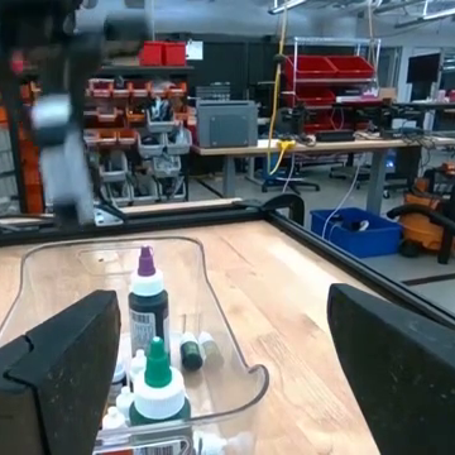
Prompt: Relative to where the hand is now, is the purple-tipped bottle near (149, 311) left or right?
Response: From what I can see, left.

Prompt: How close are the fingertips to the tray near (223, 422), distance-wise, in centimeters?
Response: About 22.9 centimeters from the tray near (223, 422).

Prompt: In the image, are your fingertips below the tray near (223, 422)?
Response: No.

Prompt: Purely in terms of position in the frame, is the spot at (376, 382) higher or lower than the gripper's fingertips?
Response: In the frame, the spot at (376, 382) appears lower than the gripper's fingertips.

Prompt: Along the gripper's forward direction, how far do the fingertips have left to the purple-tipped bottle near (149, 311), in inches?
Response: Roughly 5.9 inches.

